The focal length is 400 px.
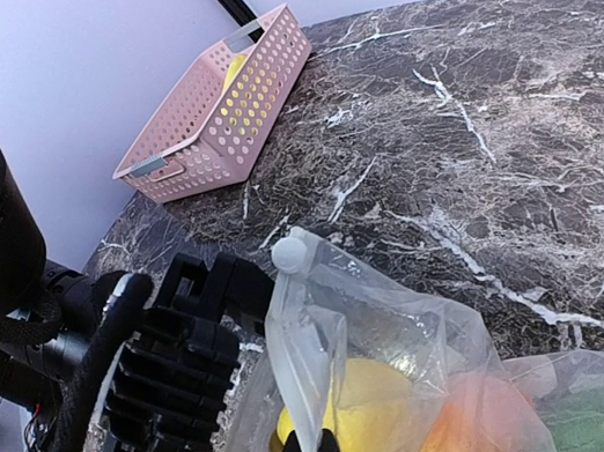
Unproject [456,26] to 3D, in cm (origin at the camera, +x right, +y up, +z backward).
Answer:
(17.0, 22.5, -38.2)

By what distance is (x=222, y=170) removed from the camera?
42.2 centimetres

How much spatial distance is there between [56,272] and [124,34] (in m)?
0.64

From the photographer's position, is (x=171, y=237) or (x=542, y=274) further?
(x=171, y=237)

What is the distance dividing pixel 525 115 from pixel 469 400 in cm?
21.3

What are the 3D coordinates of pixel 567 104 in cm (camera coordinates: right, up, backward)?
(19.5, 9.2, -23.9)

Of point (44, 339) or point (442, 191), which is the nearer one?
point (44, 339)

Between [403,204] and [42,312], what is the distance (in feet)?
0.78

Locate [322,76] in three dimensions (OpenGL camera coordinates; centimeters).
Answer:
(2.5, 19.2, -48.6)

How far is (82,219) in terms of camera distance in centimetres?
65.3

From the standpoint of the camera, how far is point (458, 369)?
0.17 m

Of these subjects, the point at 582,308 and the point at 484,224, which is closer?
the point at 582,308

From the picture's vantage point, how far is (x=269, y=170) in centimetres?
42.1

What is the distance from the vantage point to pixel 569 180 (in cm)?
20.8

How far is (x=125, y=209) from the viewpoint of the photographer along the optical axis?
0.65 meters

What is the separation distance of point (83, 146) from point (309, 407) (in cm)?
69.7

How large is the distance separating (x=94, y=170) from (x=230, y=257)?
23.90 inches

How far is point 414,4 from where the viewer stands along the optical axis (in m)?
0.47

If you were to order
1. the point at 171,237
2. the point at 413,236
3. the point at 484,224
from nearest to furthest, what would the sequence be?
the point at 484,224 → the point at 413,236 → the point at 171,237

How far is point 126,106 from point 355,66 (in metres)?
0.45

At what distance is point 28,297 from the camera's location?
5.53 inches

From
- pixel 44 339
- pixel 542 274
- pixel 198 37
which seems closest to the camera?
pixel 44 339

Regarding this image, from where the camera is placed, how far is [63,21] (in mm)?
556
